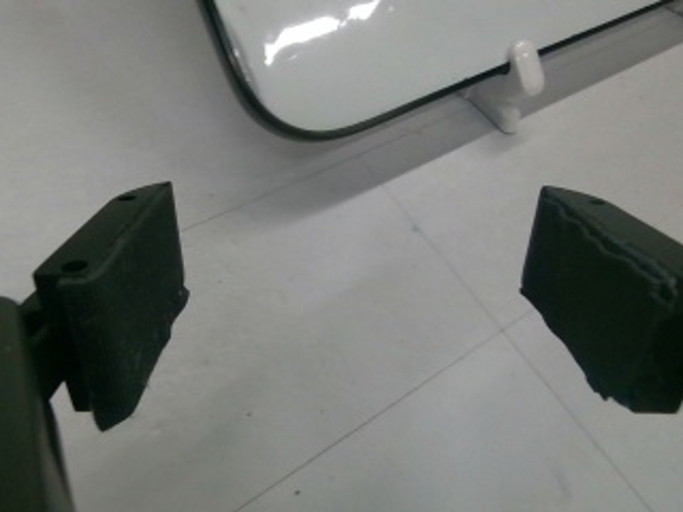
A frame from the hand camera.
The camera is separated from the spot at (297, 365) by 15.1 centimetres.
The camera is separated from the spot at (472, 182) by 19.9 centimetres.
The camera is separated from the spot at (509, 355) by 16.2 centimetres.
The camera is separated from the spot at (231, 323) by 15.4 centimetres.
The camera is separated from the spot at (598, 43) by 26.0 centimetres.
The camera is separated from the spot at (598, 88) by 24.1 centimetres.
